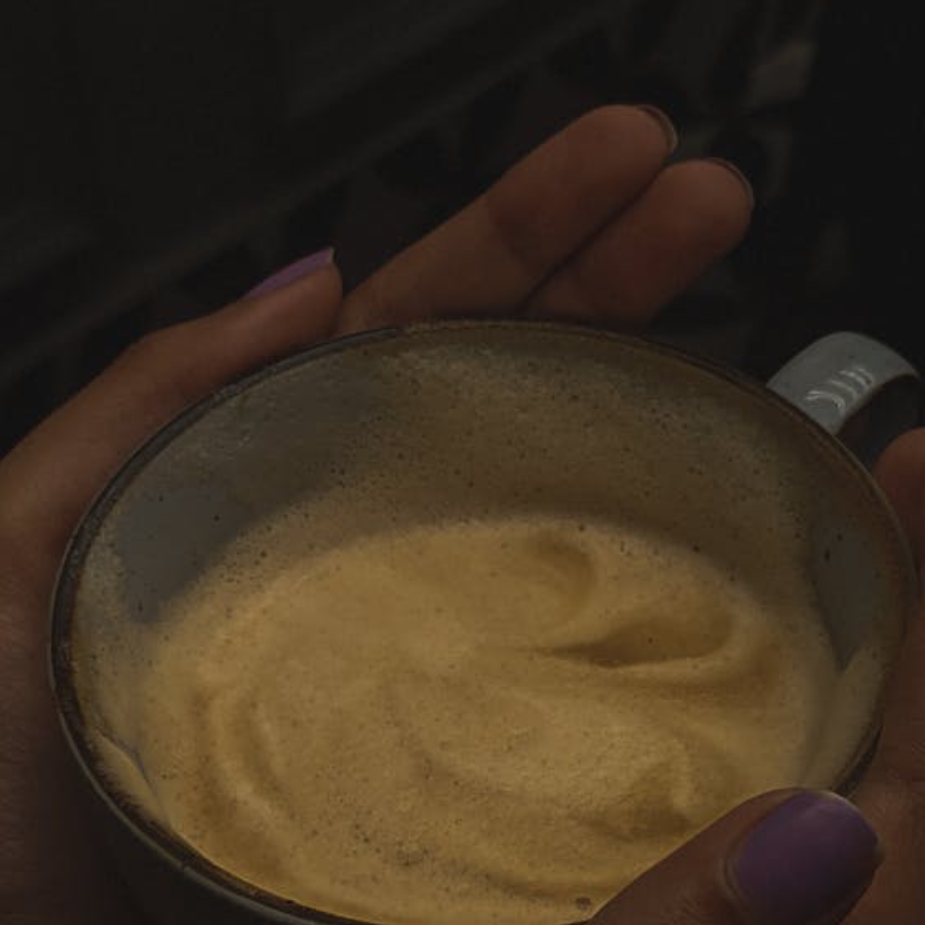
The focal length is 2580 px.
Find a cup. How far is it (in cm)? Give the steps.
Pixel: (454, 474)
Opposite edges: (83, 771), (904, 361)
Size in the image = √((904 - 83)² + (771 - 361)²) = 918 px
Actual size ≈ 11.8 cm
Depth = focal length × actual size / size in the image = 2580 × 11.8 / 918 = 33.2 cm
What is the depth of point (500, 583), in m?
0.353
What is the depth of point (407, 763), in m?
0.315
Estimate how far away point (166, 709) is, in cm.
32.7
